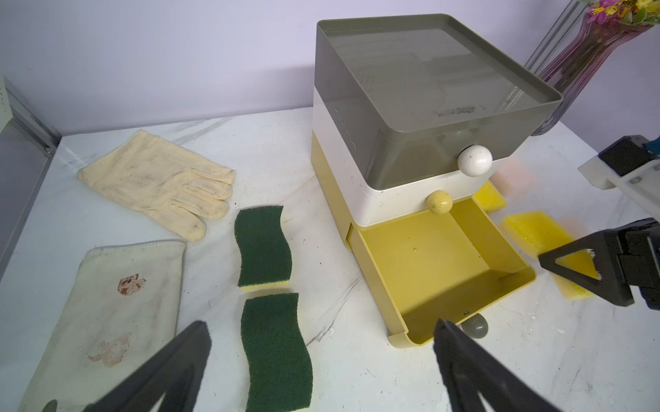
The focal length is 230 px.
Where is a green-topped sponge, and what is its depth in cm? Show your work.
Position in the image: (257, 229)
Endpoints: (260, 206), (266, 286)
Size in pixels = √((266 − 260)² + (286 − 206)²) = 80 px
Actual size ≈ 11.4 cm
Depth = focal length × actual size / size in pixels = 230 × 11.4 / 80 = 32.8 cm
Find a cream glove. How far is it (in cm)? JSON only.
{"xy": [159, 179], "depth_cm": 39.5}
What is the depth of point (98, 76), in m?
0.414
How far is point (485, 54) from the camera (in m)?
0.285
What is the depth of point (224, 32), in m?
0.418
